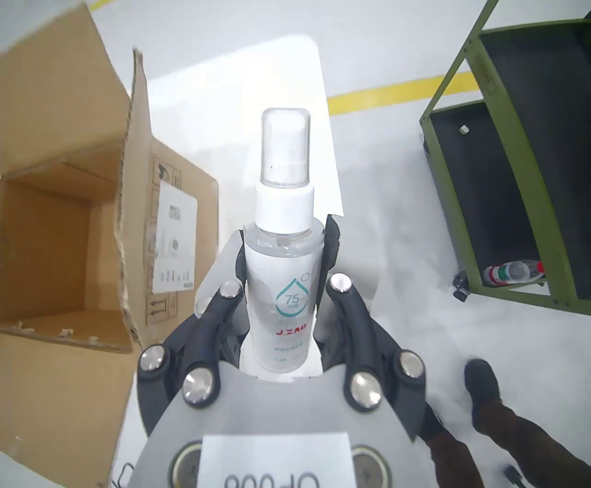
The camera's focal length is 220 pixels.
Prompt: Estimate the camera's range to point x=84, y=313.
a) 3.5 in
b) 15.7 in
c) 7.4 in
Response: b)

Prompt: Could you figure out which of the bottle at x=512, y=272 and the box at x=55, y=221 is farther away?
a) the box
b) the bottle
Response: b)

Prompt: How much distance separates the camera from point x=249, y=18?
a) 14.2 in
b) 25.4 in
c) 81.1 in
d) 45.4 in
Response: d)

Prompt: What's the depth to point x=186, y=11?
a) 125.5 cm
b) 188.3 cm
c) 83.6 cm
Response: a)

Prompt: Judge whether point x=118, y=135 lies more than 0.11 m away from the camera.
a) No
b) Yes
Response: b)

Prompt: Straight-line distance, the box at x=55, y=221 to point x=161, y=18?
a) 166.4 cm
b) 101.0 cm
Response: a)

